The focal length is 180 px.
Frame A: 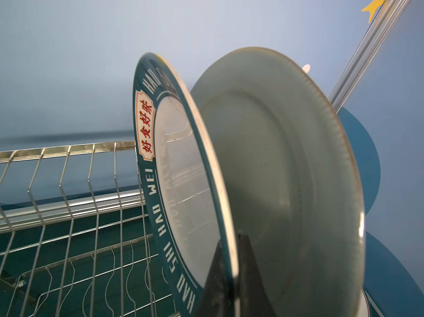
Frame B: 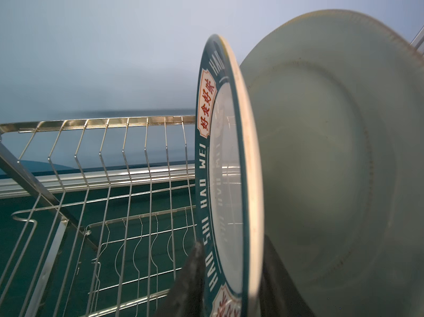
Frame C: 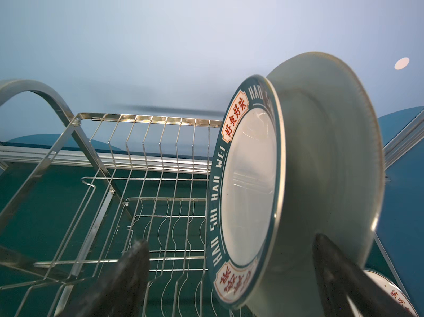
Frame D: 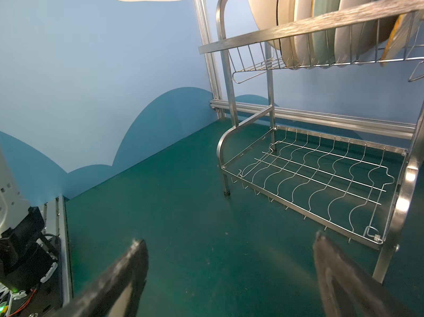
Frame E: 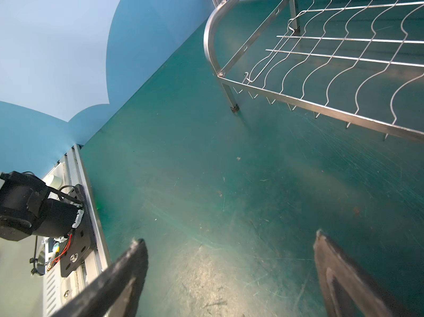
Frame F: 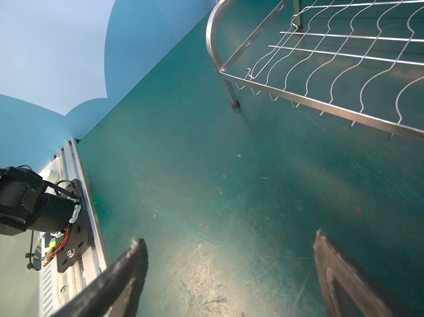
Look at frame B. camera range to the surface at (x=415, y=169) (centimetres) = 6
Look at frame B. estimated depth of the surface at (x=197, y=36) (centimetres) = 31
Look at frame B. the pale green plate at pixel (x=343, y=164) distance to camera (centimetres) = 9
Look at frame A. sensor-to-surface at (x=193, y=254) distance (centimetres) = 17
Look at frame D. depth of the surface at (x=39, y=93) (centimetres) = 55
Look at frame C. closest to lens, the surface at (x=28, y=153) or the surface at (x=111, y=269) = surface at (x=111, y=269)
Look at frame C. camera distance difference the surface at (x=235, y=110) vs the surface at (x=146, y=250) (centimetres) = 13
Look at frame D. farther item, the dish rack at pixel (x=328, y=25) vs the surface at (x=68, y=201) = surface at (x=68, y=201)
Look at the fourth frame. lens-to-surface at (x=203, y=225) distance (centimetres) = 42
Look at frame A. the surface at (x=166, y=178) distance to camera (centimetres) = 19
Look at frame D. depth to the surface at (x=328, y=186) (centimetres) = 41
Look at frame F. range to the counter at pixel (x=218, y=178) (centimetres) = 30
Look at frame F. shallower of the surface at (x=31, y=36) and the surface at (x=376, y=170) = surface at (x=376, y=170)
